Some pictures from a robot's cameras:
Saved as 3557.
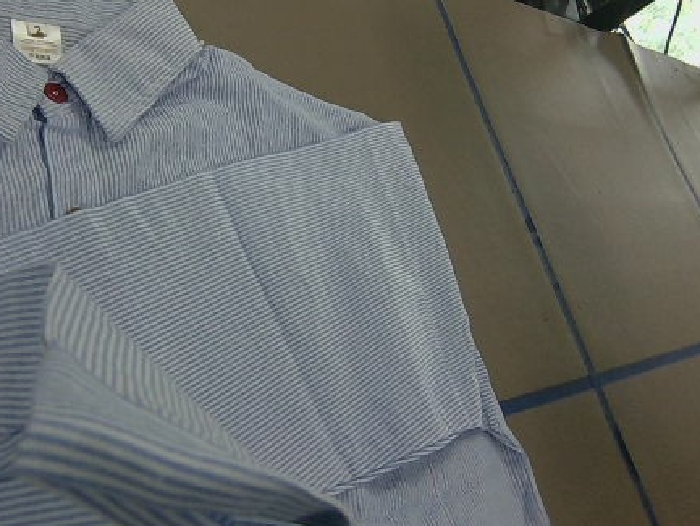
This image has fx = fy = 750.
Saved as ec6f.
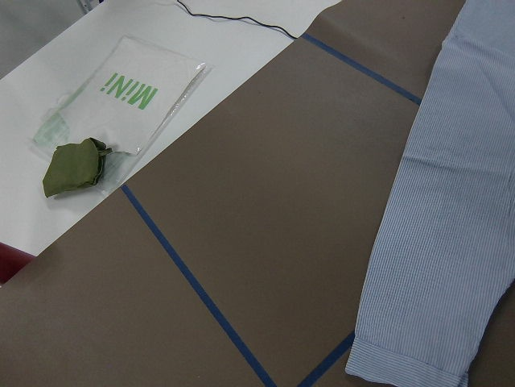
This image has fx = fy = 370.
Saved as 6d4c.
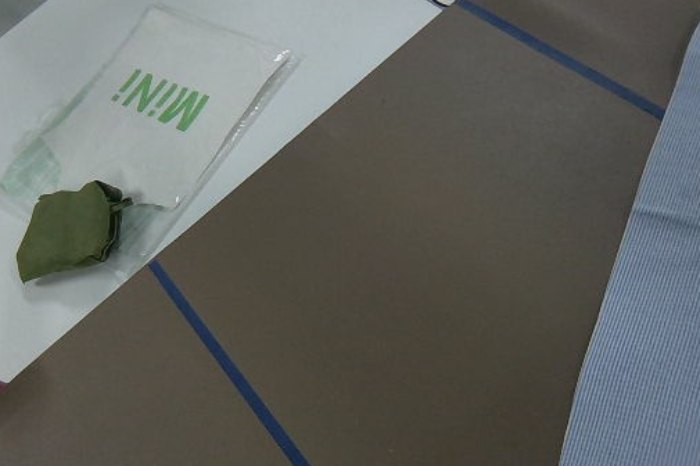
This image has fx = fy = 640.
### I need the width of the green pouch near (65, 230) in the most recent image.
123 millimeters

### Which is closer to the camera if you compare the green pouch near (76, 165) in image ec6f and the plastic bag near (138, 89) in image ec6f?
The green pouch

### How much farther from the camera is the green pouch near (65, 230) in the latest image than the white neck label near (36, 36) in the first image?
358 millimeters

